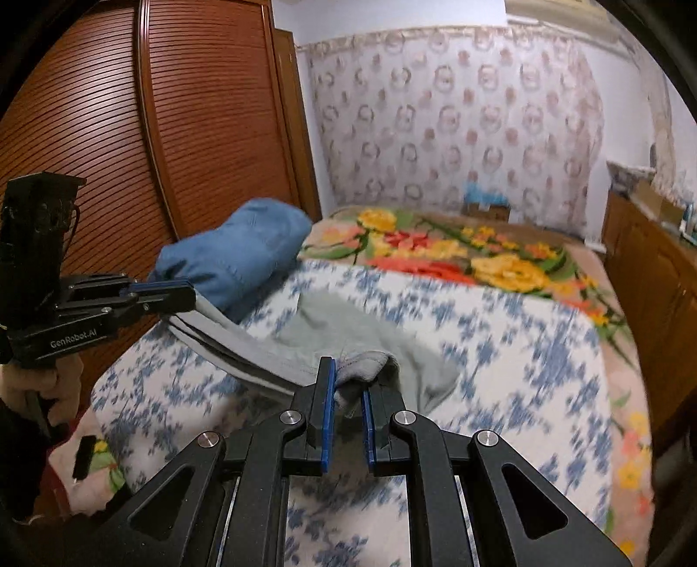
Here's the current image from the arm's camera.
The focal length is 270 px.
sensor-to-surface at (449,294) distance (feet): 1.3
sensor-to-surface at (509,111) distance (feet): 4.2
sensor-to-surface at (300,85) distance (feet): 5.7
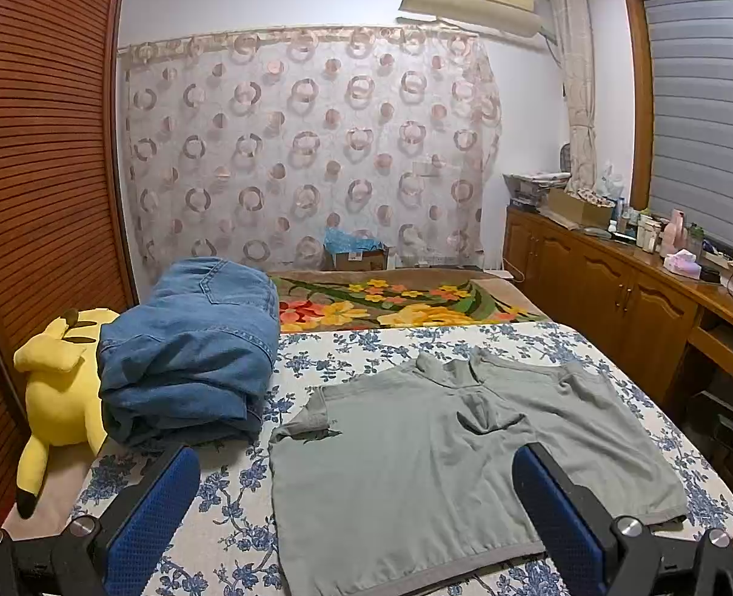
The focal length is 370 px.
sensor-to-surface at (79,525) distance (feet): 0.2
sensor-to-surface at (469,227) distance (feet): 7.6
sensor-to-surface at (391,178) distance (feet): 7.1
